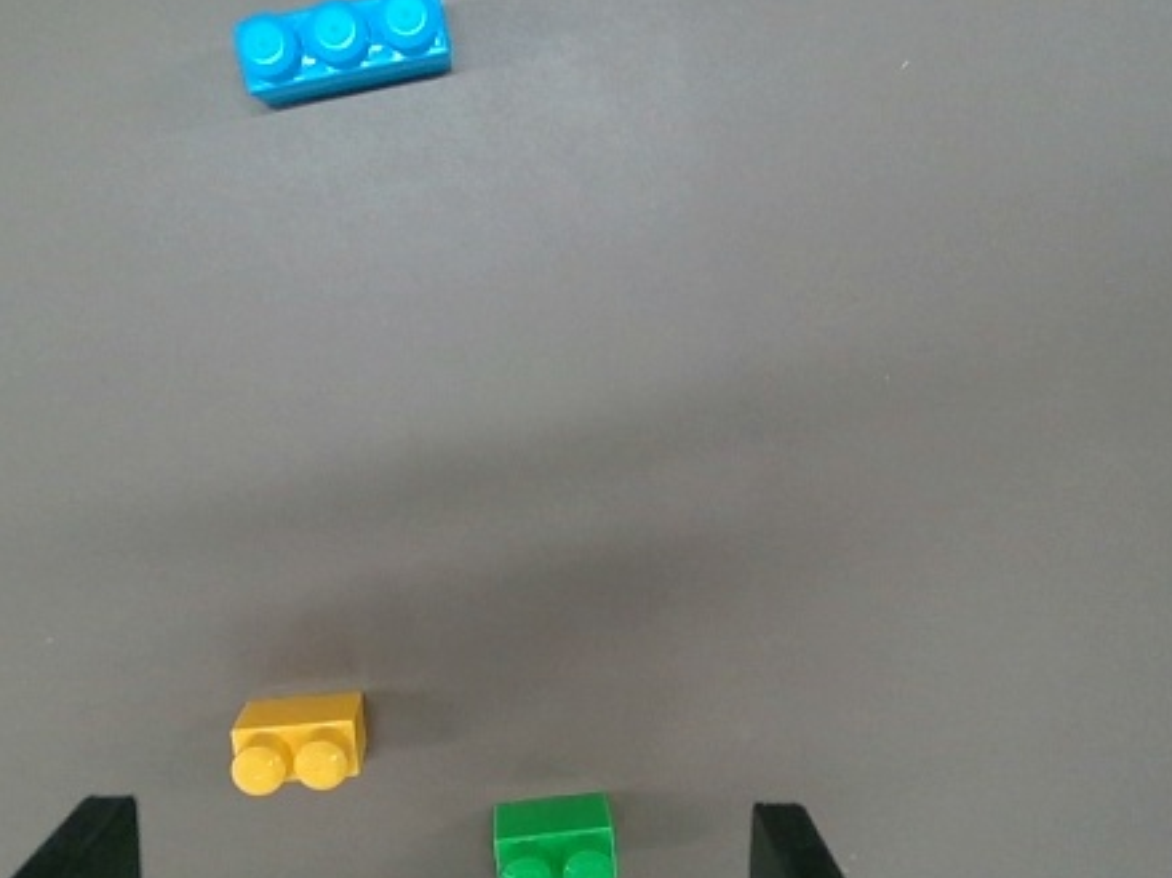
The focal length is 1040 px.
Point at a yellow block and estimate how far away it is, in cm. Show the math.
Position in the image: (308, 740)
Endpoints: (233, 749), (364, 738)
Apparent size = √((364 - 233)² + (749 - 738)²) = 131 px
Physical size ≈ 6.5 cm
Distance from the camera = focal length · physical size / apparent size = 1040 · 6.5 / 131 = 51.6 cm
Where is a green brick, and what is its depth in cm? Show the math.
Position in the image: (551, 841)
Endpoints: (494, 856), (616, 841)
Apparent size = √((616 - 494)² + (856 - 841)²) = 123 px
Physical size ≈ 6.4 cm
Distance from the camera = focal length · physical size / apparent size = 1040 · 6.4 / 123 = 54.1 cm
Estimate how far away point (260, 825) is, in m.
0.57
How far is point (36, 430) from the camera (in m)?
0.53
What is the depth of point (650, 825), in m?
0.58
